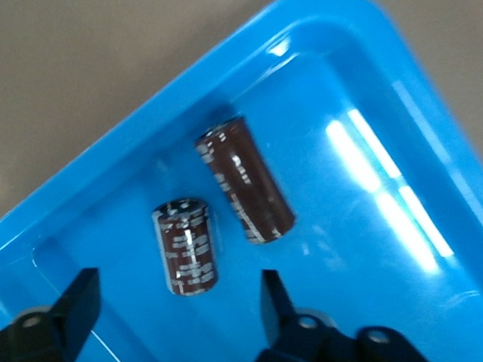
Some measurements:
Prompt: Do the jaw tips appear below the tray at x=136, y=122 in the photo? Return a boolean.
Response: True.

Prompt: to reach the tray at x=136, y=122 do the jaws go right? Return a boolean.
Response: False

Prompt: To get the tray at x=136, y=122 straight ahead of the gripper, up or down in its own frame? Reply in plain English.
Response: To aim directly at the tray at x=136, y=122, the end effector must shift, in its own frame, up.

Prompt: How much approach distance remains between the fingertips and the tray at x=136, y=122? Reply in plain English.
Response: The tray at x=136, y=122 lies ahead of the gripper tips, along the gripper axis, by 6 mm.

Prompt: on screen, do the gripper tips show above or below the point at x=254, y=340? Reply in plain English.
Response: The gripper tips appear above the point at x=254, y=340 in the picture.

